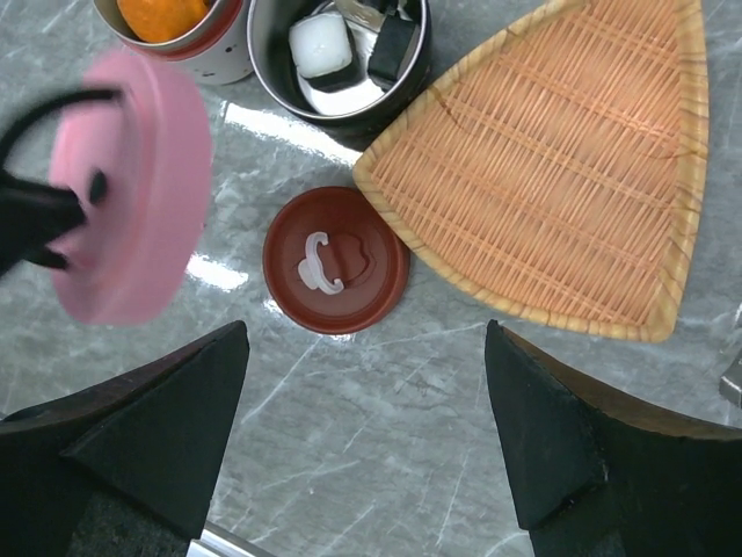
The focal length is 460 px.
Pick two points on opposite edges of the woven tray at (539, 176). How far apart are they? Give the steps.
Actual size ≈ 20.7 cm
Opposite edges: (372, 144), (704, 173)
Apparent size = sqrt((704 - 372)^2 + (173 - 144)^2) = 333 px
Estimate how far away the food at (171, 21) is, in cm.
30.5
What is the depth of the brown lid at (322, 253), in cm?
35.3
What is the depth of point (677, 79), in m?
0.272
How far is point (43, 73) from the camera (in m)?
0.406
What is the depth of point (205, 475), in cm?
11.5
